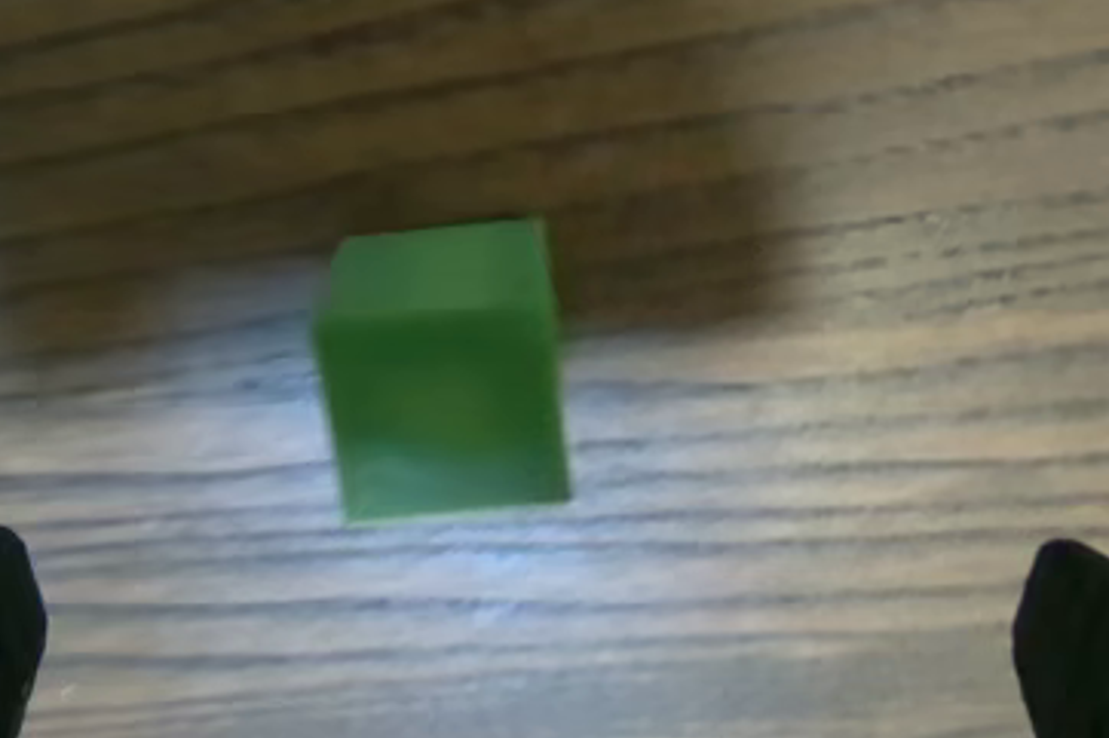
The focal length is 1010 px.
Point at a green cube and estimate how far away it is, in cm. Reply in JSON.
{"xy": [439, 372], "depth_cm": 10.9}
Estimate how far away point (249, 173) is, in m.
0.130
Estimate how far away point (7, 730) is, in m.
0.094
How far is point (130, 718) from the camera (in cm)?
15.6
